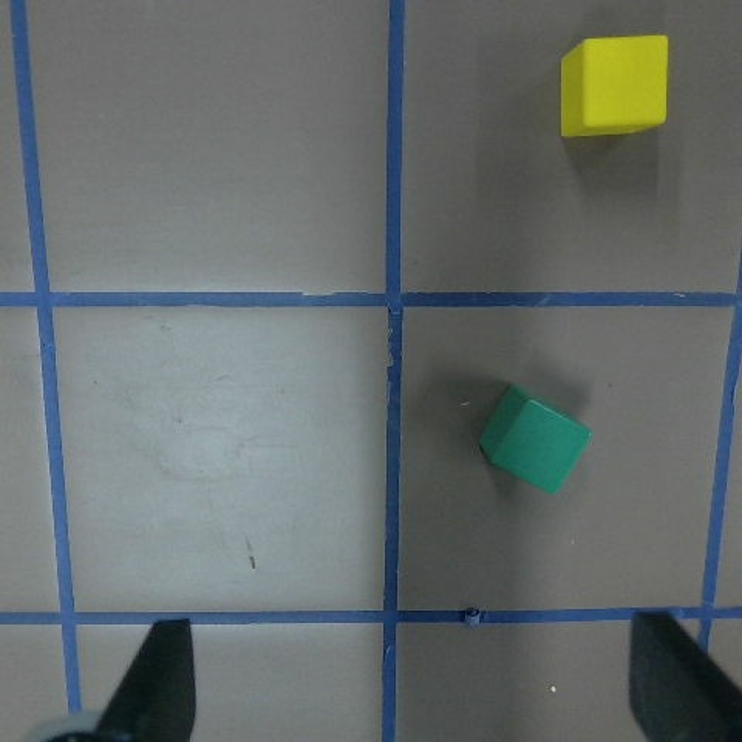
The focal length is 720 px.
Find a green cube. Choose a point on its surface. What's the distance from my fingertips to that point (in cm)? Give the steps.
Where the fingertips would meet: pixel (405, 631), depth ≈ 16.0 cm
Green cube: pixel (534, 441), depth ≈ 45.8 cm
Forward = object depth - fingertip depth = 45.8 - 16.0 = 29.8 cm
Right of the fingertips ≈ 10.5 cm
Down from the fingertips ≈ -1.4 cm
Straight-line distance = √(forward² + right² + down²) = √(29.8² + 10.5² + (-1.4)²) = 31.6 cm
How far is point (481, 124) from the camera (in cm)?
47.1
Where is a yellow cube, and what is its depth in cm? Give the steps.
Pixel: (612, 78)
Edge pixels: (561, 86), (667, 86)
Apparent size = 667 - 561 = 106 px
Real size ≈ 6.2 cm
Distance from the camera = focal length × real size / apparent size = 720 × 6.2 / 106 = 42.1 cm
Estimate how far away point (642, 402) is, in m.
0.510
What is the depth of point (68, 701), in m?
0.548
